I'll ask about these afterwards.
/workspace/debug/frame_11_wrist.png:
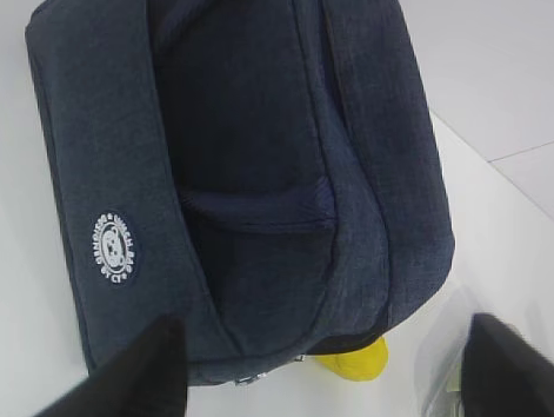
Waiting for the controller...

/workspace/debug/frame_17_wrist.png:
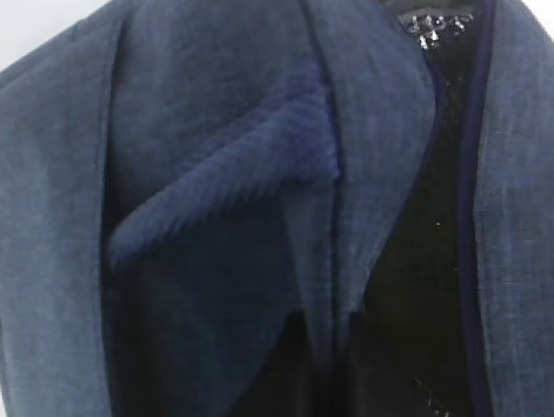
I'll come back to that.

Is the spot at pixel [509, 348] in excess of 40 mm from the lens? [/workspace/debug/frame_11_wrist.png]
Yes.
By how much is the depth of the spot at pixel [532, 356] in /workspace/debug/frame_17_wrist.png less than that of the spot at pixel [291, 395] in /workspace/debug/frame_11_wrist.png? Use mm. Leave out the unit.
318
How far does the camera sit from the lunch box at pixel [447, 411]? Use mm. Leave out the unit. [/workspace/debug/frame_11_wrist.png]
523
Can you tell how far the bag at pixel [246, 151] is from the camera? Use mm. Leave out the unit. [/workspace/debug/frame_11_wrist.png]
234
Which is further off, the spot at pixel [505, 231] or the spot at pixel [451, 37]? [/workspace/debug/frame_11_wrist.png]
spot at pixel [505, 231]
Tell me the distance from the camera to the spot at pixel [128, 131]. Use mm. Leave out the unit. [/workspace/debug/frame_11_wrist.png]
271
